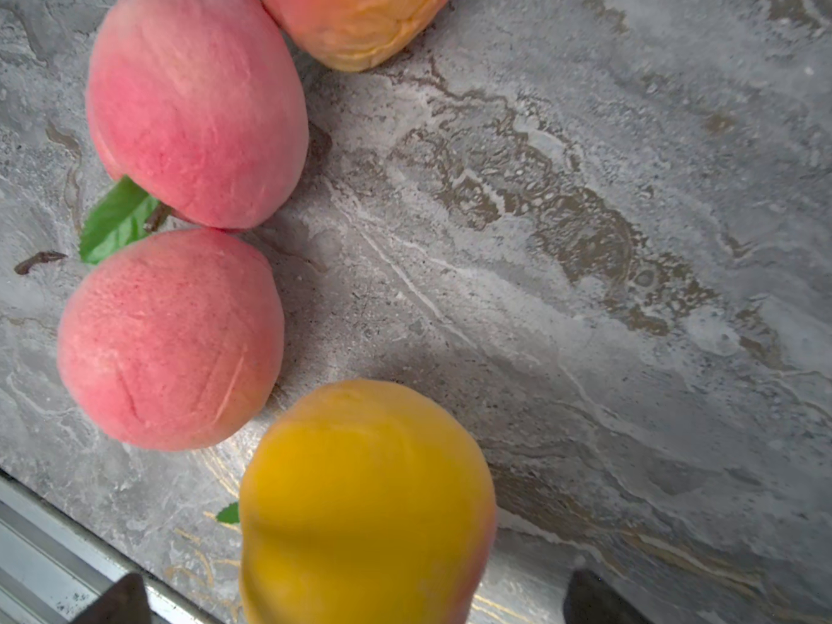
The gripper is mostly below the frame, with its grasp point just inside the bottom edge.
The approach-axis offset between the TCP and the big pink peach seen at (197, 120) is 7 cm.
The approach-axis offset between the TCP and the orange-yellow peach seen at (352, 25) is 10 cm.
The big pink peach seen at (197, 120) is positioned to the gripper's left.
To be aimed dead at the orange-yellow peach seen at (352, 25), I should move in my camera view up.
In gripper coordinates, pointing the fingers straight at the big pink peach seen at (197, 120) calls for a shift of 5 cm left and 9 cm up.
